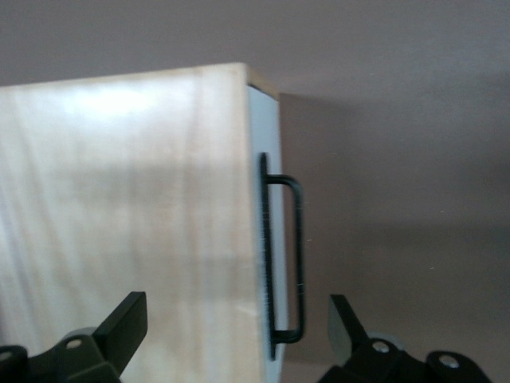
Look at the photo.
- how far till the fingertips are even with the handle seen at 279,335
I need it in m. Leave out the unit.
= 0.136
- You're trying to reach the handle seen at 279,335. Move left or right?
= right
